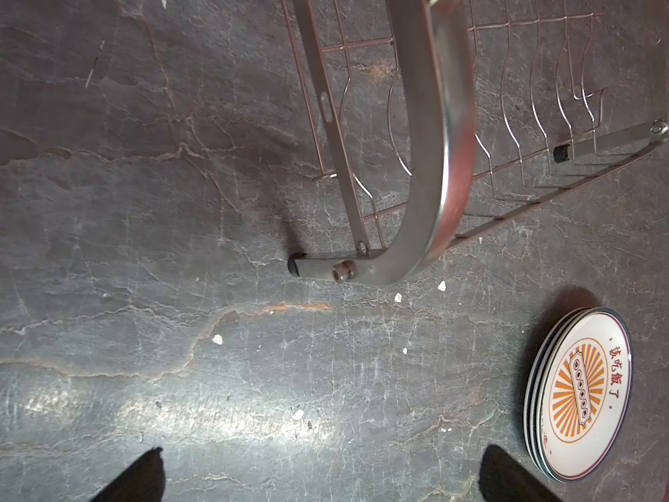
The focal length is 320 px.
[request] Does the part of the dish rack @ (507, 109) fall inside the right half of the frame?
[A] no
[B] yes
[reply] B
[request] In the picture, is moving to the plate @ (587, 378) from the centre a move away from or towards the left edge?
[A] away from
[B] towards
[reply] A
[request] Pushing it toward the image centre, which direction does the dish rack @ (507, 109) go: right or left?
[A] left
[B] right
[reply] A
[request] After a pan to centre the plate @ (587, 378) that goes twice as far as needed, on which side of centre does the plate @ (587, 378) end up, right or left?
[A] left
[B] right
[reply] A
